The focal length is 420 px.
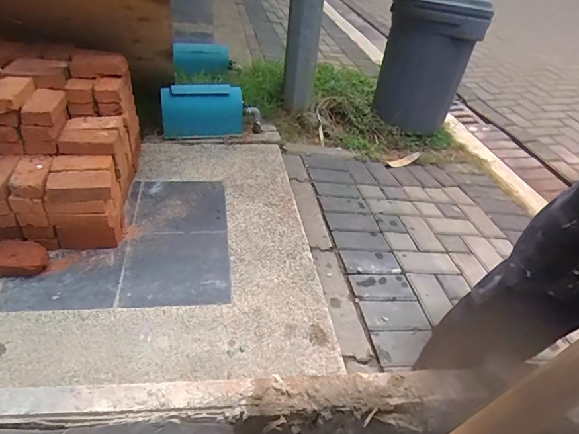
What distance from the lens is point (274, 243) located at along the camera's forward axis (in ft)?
4.353

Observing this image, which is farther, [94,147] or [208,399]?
[94,147]

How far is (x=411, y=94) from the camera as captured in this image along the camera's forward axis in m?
2.185

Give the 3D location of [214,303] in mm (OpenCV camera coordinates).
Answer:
(-202, 232, 1106)

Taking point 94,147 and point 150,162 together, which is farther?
point 150,162

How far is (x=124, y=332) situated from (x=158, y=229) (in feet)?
1.339

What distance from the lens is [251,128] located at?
199.3cm

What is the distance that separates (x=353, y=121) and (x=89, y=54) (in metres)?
1.341

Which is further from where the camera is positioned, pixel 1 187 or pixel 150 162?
pixel 150 162

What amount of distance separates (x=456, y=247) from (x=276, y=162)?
765 millimetres

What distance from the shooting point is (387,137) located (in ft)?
7.087

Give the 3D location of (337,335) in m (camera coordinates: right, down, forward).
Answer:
(0.120, 0.302, 1.072)

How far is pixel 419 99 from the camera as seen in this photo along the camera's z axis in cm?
218.7

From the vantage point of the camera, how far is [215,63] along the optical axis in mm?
2375

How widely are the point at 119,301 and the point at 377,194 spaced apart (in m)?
1.054

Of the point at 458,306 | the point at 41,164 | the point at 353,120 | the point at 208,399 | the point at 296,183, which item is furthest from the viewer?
the point at 353,120

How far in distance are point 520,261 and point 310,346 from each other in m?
0.580

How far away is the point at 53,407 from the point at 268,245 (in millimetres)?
848

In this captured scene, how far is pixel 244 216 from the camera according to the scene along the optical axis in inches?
56.25

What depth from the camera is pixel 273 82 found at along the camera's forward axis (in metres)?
2.341

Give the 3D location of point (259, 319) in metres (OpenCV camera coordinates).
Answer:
(-0.078, 0.266, 1.073)

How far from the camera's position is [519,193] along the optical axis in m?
1.926

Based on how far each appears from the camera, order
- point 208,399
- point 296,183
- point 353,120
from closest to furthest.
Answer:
point 208,399 < point 296,183 < point 353,120
